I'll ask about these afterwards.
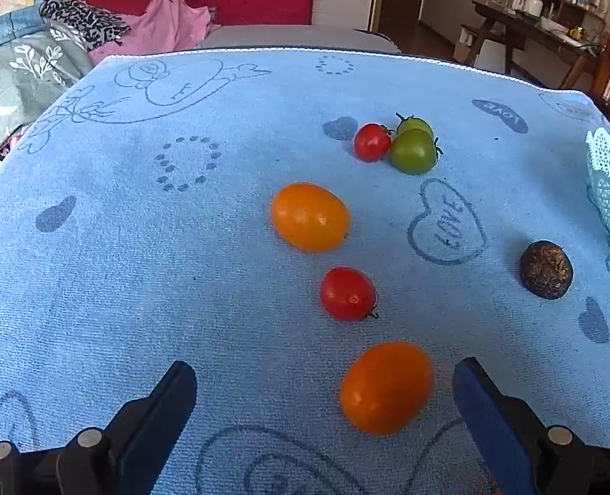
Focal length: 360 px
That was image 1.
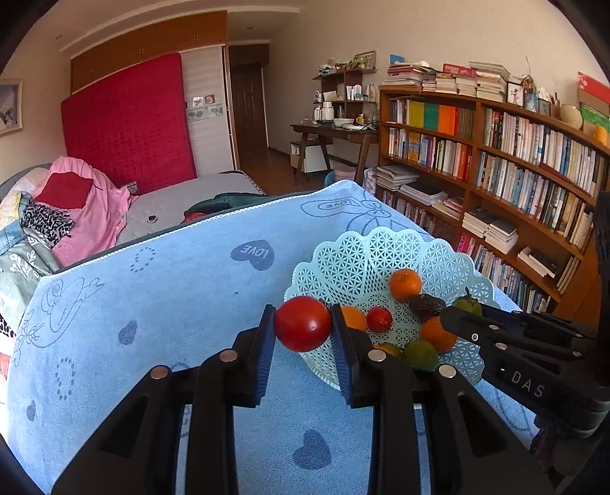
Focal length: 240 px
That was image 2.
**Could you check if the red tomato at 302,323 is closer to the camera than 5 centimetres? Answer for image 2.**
No.

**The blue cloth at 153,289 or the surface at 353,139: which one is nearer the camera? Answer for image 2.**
The blue cloth at 153,289.

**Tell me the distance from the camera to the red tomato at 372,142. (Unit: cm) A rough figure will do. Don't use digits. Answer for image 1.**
Twenty-five centimetres.

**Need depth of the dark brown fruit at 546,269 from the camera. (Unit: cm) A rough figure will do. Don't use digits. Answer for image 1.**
Eighteen centimetres.

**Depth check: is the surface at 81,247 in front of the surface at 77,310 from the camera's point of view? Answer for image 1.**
No.

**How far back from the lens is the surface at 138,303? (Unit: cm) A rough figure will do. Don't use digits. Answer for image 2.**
Twenty-six centimetres.

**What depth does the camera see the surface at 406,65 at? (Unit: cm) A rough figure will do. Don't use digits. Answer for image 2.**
One hundred five centimetres.

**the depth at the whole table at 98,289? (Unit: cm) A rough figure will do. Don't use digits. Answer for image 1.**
Seventeen centimetres.

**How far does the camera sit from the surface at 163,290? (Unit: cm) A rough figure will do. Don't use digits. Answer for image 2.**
Twenty-eight centimetres.

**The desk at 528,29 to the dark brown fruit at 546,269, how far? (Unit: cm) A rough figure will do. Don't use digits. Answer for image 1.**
Two hundred eight centimetres.

